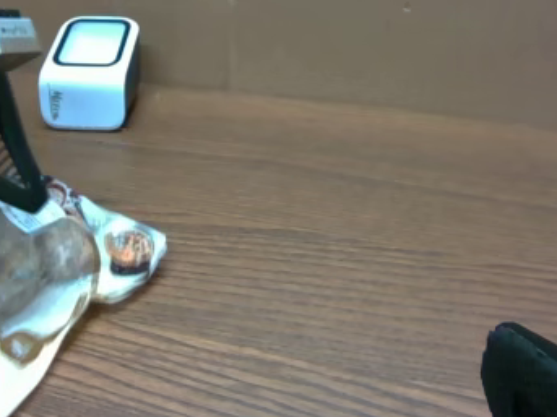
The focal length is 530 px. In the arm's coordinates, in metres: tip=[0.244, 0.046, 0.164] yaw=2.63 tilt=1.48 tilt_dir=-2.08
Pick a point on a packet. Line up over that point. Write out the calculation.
Packet: pixel (13, 270)
Where the gripper would land: below the picture
Gap right in the picture ≈ -0.133 m
Gap up in the picture ≈ 0.173 m
Picture right, in the arm's axes = (cos(yaw), sin(yaw)) = (cos(2.63), sin(2.63)) = (-0.872, 0.490)
Picture up, in the arm's axes = (-sin(yaw), cos(yaw)) = (-0.490, -0.872)
Move = gap right × picture right + gap up × picture up = -0.133 × (-0.872, 0.490) + 0.173 × (-0.490, -0.872) = (0.031, -0.216) m
Target = tip + move = (0.244, 0.046) + (0.031, -0.216) = (0.275, -0.170) m
Distance to move = √(0.031² + (-0.216)²) = 0.218 m
Lined up to begin with (within 0.02 m)? 0.218 ≥ 0.02, so no
